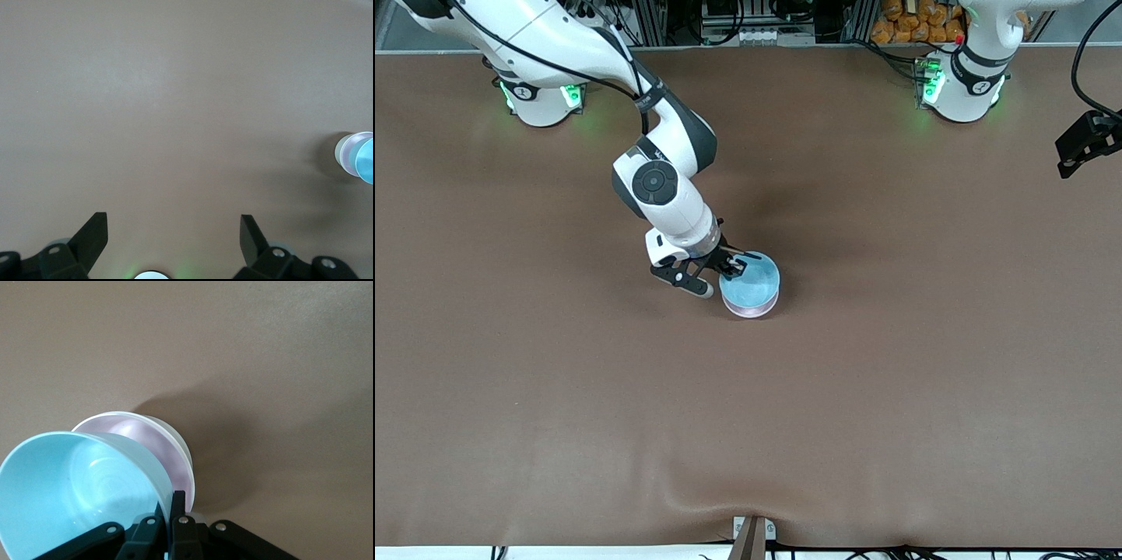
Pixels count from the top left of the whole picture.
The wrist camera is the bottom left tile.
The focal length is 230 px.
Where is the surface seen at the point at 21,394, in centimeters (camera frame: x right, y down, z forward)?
(-18.0, -3.0, 24.2)

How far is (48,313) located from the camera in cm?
21.9

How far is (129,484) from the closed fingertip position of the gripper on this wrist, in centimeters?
3.9

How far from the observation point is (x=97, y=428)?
8.53 inches

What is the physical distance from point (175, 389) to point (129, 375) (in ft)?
0.153

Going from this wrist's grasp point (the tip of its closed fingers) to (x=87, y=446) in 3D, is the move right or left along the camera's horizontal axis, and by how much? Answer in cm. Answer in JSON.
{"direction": "left", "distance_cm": 6.7}

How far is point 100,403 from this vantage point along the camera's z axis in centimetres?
22.3

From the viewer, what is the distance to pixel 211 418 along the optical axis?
0.204 meters

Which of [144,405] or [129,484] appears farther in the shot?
[144,405]

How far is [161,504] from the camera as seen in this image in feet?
0.431

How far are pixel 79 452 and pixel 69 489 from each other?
3.4 centimetres

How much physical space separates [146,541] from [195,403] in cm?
13.0

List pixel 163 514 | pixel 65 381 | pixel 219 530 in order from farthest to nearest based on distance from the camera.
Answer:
pixel 65 381 > pixel 163 514 > pixel 219 530

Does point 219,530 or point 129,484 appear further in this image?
point 129,484

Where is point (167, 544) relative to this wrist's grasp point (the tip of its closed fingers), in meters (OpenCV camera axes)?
(0.000, 0.008, -0.040)

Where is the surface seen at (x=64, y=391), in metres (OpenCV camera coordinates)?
(-0.127, -0.031, 0.230)

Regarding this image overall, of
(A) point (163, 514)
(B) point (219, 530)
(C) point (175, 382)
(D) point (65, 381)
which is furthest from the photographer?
(D) point (65, 381)

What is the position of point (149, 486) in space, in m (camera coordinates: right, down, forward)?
(-0.030, 0.051, 0.175)

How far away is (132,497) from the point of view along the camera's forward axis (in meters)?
0.181

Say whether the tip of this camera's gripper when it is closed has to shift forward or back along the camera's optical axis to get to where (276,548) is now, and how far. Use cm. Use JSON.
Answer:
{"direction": "back", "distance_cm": 6.9}

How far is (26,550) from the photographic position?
158mm

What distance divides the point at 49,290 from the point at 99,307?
0.055 m

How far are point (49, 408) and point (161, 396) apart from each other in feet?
0.413

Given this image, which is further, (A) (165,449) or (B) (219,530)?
(A) (165,449)

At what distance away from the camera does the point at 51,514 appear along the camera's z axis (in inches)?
6.85

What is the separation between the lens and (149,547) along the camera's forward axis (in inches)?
3.55
